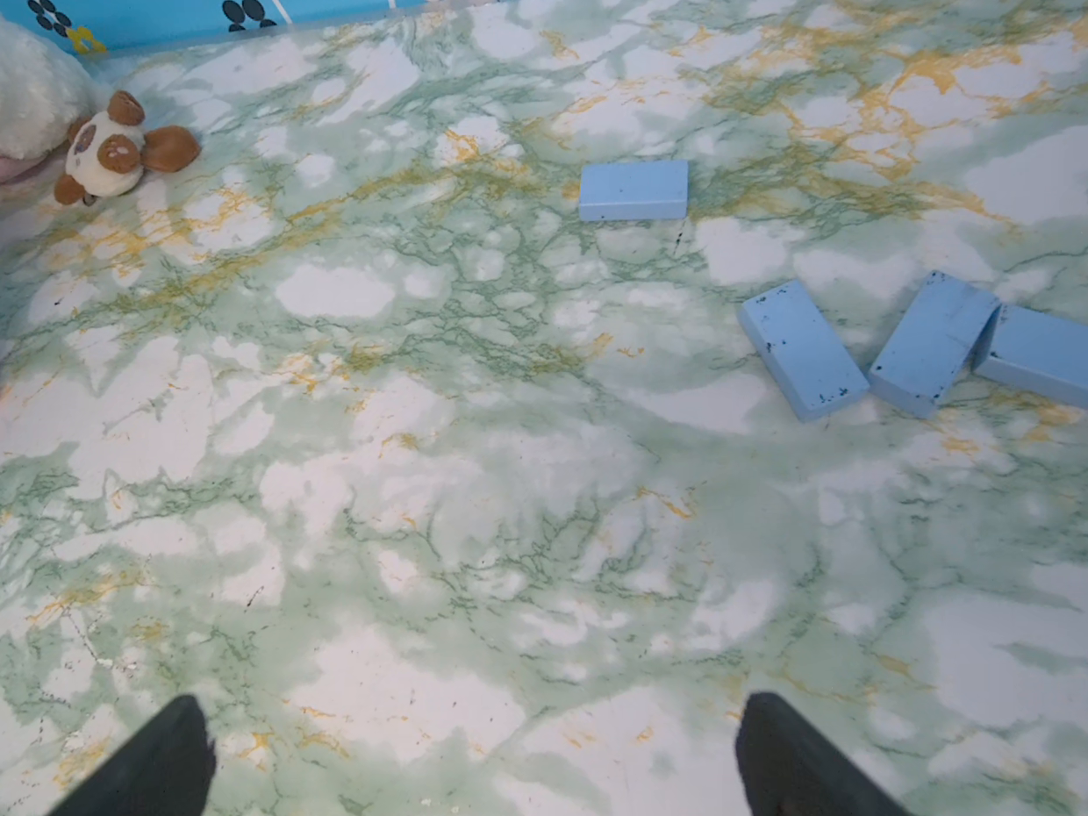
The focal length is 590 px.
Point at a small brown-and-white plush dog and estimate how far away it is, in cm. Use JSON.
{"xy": [113, 149], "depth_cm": 43.4}
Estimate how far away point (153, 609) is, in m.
0.315
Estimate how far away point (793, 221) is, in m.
0.320
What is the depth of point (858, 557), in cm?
25.0
